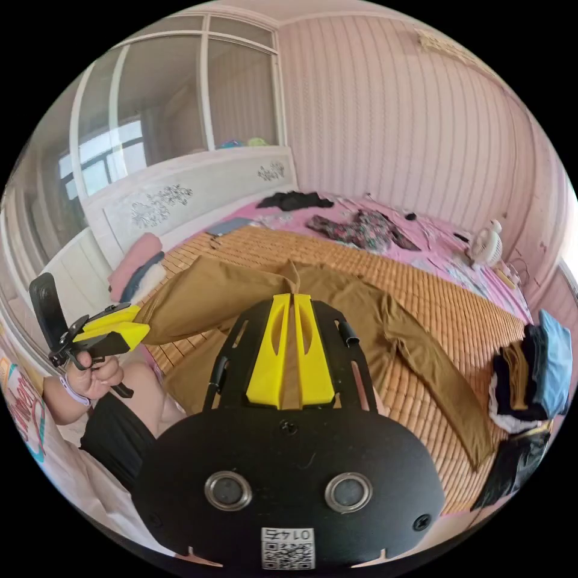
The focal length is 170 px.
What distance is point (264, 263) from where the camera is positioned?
2.189 ft

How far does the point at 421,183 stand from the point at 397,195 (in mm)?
269

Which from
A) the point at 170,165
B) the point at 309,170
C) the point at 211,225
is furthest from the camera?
the point at 309,170

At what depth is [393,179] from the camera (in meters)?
1.155

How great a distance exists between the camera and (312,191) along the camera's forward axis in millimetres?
1664

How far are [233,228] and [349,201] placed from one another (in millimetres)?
1020

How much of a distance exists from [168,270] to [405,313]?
993 mm

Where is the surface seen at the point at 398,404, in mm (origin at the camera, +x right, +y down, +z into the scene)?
(235, 232, 266)

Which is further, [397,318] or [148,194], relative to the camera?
[148,194]

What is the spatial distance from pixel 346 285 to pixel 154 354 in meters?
0.643

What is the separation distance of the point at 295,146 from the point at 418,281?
1.803 metres

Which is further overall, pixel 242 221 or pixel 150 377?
pixel 242 221

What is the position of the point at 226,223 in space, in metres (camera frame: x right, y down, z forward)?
(-0.417, -0.486, 1.046)

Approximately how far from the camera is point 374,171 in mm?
1207

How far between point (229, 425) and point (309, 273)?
1.900 feet

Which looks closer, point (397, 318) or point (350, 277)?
point (397, 318)

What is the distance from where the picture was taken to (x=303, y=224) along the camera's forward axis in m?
0.956

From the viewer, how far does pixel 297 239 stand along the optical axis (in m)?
0.801

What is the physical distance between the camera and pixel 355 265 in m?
0.625

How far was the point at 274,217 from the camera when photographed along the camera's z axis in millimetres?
1078

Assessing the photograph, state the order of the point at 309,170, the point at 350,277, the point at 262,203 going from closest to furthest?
1. the point at 350,277
2. the point at 262,203
3. the point at 309,170

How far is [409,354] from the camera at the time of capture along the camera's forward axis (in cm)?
33.5

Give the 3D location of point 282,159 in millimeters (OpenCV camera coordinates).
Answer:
(-49, -1358, 1390)
